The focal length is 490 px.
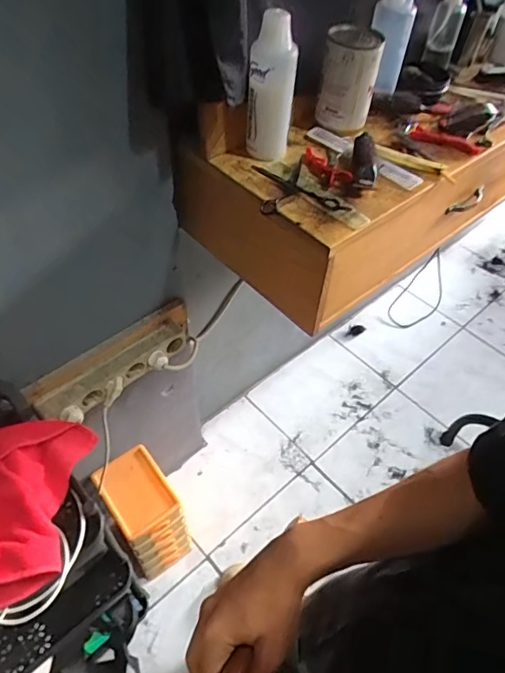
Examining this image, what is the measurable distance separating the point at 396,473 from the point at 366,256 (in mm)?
852

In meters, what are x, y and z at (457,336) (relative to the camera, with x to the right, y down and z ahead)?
(0.706, 0.001, 1.695)

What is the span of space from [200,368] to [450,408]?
2.597 ft

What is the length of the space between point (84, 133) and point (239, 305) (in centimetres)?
63.6

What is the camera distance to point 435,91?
2.760 ft

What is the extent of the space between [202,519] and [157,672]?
0.344 metres

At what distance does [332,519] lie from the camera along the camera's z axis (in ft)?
1.337

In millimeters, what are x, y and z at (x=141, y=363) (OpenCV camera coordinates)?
(-200, 50, 892)

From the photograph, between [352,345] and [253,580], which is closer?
[253,580]

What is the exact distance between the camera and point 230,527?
1.286 metres

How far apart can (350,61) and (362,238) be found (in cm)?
26.7

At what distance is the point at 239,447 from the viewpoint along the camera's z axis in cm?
143.7

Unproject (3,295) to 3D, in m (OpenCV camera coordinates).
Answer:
(-0.363, -0.060, 0.719)

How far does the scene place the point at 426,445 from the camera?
1.441 meters

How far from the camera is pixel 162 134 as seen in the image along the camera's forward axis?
0.684 meters

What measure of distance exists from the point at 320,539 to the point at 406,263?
0.597 m

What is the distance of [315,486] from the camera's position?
1356 mm

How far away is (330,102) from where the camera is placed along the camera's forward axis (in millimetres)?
766

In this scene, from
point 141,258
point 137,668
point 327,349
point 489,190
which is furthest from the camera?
point 327,349

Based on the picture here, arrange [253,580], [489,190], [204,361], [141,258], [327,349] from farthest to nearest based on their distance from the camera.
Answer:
1. [327,349]
2. [204,361]
3. [489,190]
4. [141,258]
5. [253,580]

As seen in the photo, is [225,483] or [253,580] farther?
[225,483]

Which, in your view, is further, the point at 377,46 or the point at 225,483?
the point at 225,483

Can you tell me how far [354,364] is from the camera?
1602 mm
